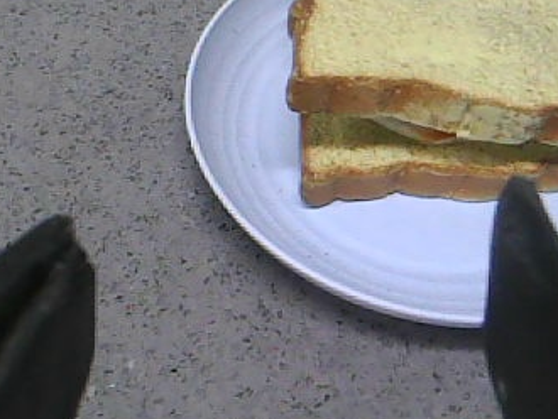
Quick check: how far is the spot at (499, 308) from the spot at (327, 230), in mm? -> 234mm
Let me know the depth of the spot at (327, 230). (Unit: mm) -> 347mm
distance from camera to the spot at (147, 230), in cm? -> 35cm
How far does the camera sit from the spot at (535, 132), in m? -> 0.32m
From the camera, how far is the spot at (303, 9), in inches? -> 14in
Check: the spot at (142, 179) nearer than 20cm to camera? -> No
